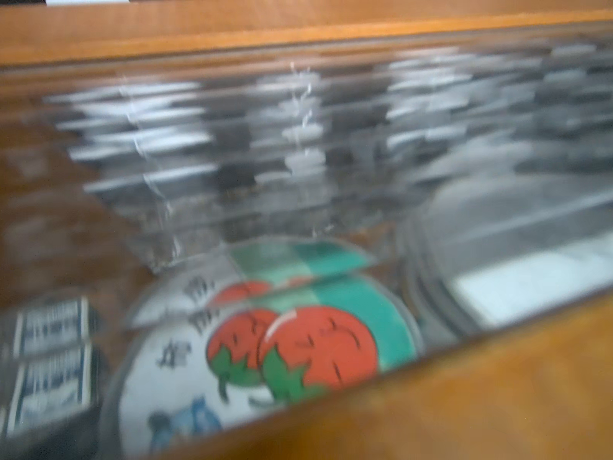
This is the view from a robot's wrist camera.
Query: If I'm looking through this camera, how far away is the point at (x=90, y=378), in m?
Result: The point at (x=90, y=378) sits about 0.065 m away.
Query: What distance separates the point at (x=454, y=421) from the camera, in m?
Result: I'd say 0.071 m.
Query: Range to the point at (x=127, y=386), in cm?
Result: Roughly 6.2 cm.
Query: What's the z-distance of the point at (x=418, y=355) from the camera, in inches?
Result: 2.9 in from the camera.
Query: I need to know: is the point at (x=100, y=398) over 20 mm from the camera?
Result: Yes
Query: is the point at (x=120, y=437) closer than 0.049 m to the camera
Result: No
